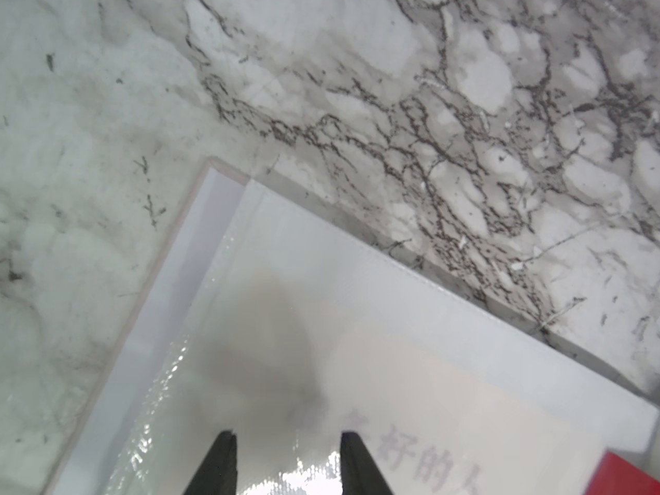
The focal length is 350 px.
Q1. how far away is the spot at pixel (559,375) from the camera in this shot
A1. 133 millimeters

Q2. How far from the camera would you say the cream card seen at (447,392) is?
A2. 121 millimeters

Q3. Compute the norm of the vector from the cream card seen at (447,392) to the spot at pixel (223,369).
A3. 74 millimeters

